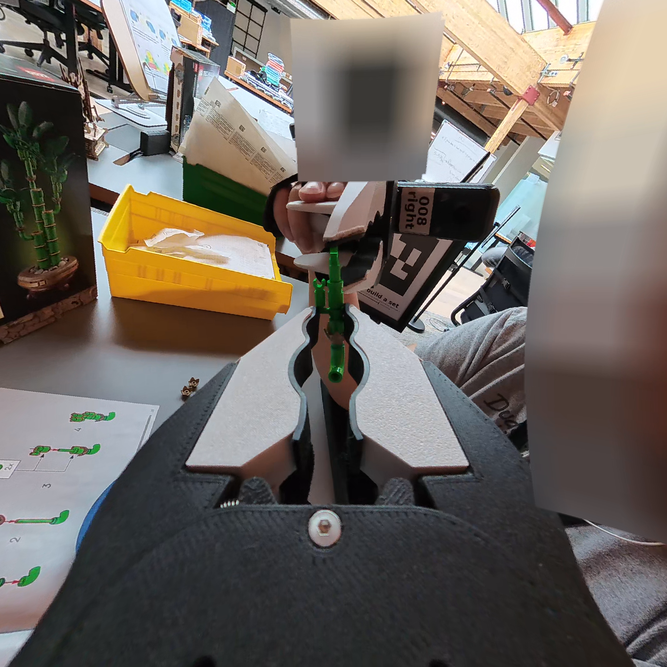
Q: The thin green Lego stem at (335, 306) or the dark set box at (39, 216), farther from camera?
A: dark set box
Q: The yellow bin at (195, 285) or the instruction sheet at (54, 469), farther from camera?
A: yellow bin
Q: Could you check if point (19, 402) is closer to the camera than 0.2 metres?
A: no
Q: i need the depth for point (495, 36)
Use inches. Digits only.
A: 192.2
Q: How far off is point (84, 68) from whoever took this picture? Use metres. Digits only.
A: 3.614
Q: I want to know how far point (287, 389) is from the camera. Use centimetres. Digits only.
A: 8.4
